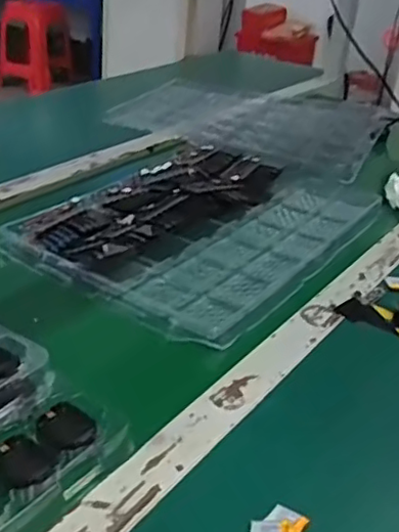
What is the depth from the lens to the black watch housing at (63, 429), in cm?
49.5
